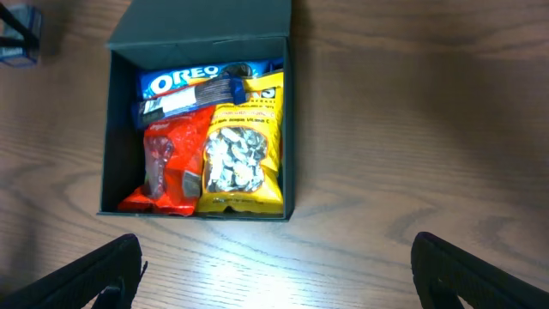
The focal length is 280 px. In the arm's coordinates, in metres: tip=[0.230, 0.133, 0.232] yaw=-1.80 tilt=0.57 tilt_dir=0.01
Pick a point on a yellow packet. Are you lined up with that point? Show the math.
Yellow packet: at (241, 188)
Spot straight below the gripper: (302, 207)
Offset right in the image ≈ -0.063 m
Offset up in the image ≈ 0.022 m
Image right, in the arm's axes = (cos(yaw), sin(yaw)) = (cos(-1.80), sin(-1.80)) = (-0.227, -0.974)
Image up, in the arm's axes = (-sin(yaw), cos(yaw)) = (0.974, -0.227)
Move = offset right · image right + offset up · image up = -0.063 · (-0.227, -0.974) + 0.022 · (0.974, -0.227) = (0.036, 0.056) m
New position = tip + move = (0.230, 0.133) + (0.036, 0.056) = (0.266, 0.189) m
Length of the move = √(0.036² + 0.056²) = 0.067 m
Lined up (within 0.02 m)? 0.067 ≥ 0.02, so no
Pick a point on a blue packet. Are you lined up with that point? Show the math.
Blue packet: at (159, 81)
Spot straight below the gripper: (302, 207)
Offset right in the image ≈ -0.167 m
Offset up in the image ≈ 0.147 m
Image right, in the arm's axes = (cos(yaw), sin(yaw)) = (cos(-1.80), sin(-1.80)) = (-0.227, -0.974)
Image up, in the arm's axes = (-sin(yaw), cos(yaw)) = (0.974, -0.227)
Move = offset right · image right + offset up · image up = -0.167 · (-0.227, -0.974) + 0.147 · (0.974, -0.227) = (0.181, 0.129) m
New position = tip + move = (0.230, 0.133) + (0.181, 0.129) = (0.411, 0.262) m
Length of the move = √(0.181² + 0.129²) = 0.222 m
Lined up (within 0.02 m)? 0.222 ≥ 0.02, so no
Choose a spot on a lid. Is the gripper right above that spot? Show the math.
Lid: at (159, 21)
Spot straight below the gripper: (302, 207)
Offset right in the image ≈ -0.151 m
Offset up in the image ≈ 0.202 m
Image right, in the arm's axes = (cos(yaw), sin(yaw)) = (cos(-1.80), sin(-1.80)) = (-0.227, -0.974)
Image up, in the arm's axes = (-sin(yaw), cos(yaw)) = (0.974, -0.227)
Move = offset right · image right + offset up · image up = -0.151 · (-0.227, -0.974) + 0.202 · (0.974, -0.227) = (0.231, 0.101) m
New position = tip + move = (0.230, 0.133) + (0.231, 0.101) = (0.461, 0.234) m
Length of the move = √(0.231² + 0.101²) = 0.252 m
Lined up (within 0.02 m)? 0.252 ≥ 0.02, so no
